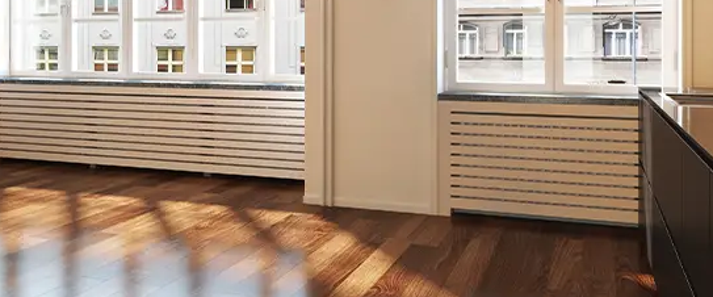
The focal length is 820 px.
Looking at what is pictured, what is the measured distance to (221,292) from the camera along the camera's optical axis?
3.50 m

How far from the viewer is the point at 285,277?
148 inches

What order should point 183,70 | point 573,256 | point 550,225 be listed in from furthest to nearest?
point 183,70, point 550,225, point 573,256

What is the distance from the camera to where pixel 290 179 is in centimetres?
666

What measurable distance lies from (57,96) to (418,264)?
14.4ft

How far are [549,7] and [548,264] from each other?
6.07ft

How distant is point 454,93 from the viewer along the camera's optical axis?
5439 mm

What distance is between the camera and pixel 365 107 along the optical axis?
553 centimetres

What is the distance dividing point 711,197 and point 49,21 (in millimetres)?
6739

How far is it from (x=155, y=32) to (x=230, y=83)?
990 millimetres

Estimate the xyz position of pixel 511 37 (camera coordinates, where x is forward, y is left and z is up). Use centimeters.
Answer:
(546, -97, 72)

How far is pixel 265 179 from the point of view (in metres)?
6.80

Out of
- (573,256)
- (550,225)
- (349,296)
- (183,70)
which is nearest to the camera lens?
(349,296)

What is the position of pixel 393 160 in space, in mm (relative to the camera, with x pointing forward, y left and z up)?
(5513, -224, -77)

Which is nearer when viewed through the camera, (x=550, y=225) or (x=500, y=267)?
(x=500, y=267)

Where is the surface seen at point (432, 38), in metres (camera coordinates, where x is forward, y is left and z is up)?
(5.33, -0.47, 0.70)

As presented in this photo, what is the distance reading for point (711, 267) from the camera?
183cm

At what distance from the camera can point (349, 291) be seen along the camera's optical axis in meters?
3.59

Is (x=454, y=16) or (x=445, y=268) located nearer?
(x=445, y=268)

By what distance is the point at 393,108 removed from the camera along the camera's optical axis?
5476 mm

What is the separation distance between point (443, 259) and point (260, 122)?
276cm

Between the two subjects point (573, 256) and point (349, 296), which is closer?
point (349, 296)

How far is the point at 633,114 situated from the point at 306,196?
2.11 meters
